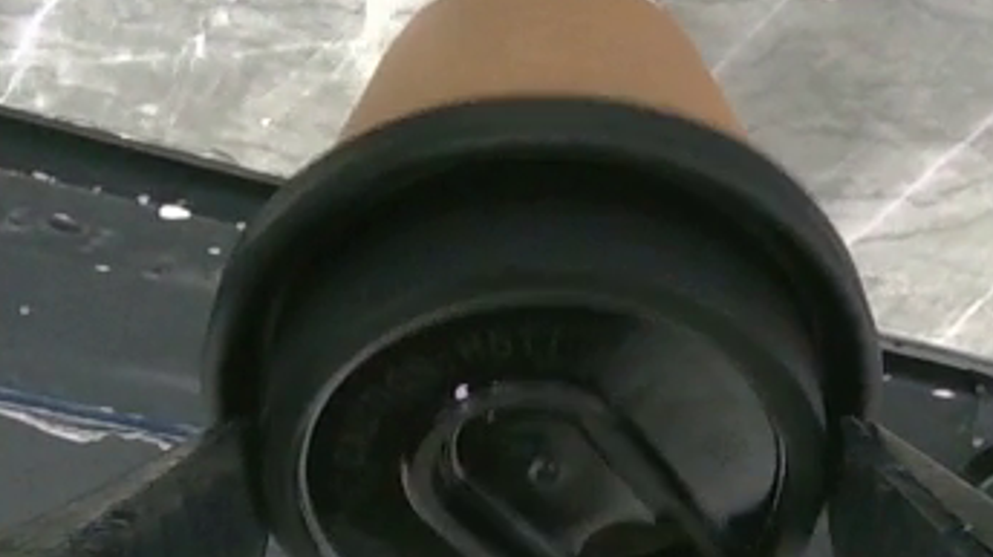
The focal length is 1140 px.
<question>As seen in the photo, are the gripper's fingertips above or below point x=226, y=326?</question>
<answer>Below.</answer>
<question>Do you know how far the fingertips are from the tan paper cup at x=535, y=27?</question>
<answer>2.6 inches.</answer>
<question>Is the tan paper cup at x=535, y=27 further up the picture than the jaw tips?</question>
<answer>Yes.</answer>
